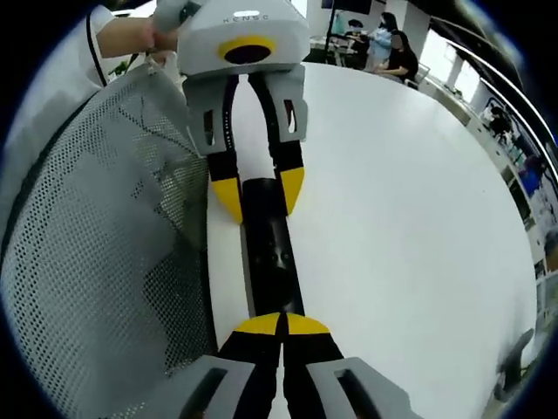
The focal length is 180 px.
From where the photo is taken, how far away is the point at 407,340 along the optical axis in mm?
122

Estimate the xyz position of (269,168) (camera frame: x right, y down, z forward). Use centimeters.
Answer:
(-1.2, -6.5, 20.8)

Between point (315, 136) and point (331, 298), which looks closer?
point (331, 298)

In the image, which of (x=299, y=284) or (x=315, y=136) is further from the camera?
(x=315, y=136)

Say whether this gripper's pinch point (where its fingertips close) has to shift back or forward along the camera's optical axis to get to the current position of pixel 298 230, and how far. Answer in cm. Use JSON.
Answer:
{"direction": "forward", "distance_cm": 4.6}

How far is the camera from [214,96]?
0.345ft

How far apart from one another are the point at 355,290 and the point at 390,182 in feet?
0.50

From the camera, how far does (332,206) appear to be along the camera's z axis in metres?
0.19

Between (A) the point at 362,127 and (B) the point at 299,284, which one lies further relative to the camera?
(A) the point at 362,127

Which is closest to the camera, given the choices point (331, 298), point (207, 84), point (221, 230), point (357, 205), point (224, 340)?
point (207, 84)

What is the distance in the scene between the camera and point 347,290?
14.8 centimetres

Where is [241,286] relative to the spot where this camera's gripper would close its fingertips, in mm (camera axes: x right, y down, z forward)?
(-43, -3, 18)

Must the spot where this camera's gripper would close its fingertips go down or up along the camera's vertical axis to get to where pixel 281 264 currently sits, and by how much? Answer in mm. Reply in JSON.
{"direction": "up", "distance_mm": 23}

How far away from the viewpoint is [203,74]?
89 mm

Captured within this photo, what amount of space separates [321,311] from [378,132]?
1.006 ft

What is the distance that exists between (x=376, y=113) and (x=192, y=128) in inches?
14.88

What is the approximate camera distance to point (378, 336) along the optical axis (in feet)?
0.41

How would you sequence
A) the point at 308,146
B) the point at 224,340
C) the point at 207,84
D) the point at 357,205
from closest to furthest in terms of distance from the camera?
1. the point at 207,84
2. the point at 224,340
3. the point at 357,205
4. the point at 308,146

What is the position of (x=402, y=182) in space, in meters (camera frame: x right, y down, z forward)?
(0.170, -0.057, 0.212)

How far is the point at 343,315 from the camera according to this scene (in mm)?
137

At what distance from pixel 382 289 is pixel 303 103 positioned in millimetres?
177

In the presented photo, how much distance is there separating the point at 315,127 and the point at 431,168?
0.736 ft

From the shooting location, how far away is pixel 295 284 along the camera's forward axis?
13.9 cm

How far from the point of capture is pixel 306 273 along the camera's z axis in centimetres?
15.5

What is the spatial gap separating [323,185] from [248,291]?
0.14m

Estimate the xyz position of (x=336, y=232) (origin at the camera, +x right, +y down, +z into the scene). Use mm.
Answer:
(54, 9, 174)

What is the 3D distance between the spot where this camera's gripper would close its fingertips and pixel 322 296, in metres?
0.03
